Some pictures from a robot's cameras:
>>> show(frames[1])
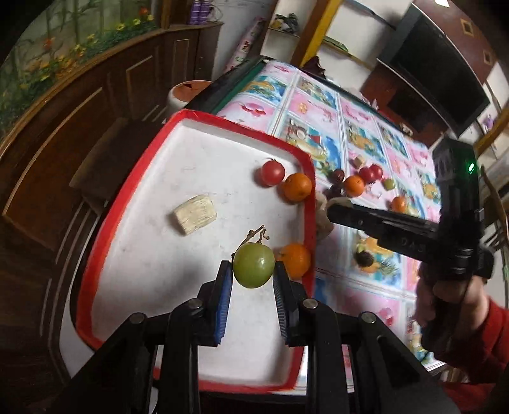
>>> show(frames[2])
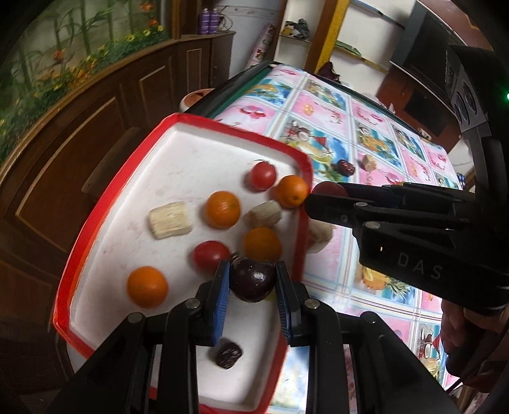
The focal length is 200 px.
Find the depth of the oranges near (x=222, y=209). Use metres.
0.168 meters
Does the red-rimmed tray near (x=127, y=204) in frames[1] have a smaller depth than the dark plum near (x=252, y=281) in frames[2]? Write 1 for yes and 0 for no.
0
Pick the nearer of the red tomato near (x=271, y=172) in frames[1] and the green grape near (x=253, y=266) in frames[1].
the green grape
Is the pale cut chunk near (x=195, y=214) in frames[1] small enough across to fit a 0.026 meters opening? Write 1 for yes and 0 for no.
0
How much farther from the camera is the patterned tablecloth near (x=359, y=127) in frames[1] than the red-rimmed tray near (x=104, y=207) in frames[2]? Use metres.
0.275 meters
